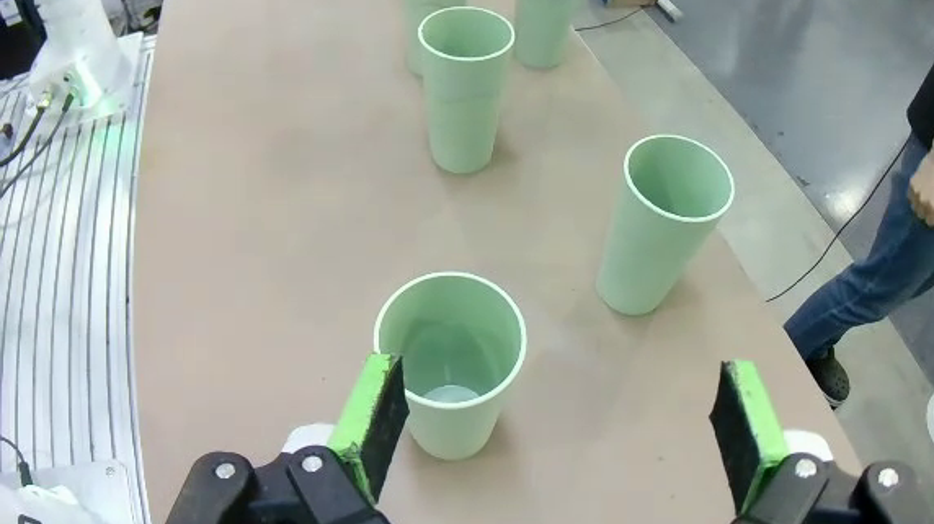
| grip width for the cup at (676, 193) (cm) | 7.6 |
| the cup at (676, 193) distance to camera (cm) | 48.4 |
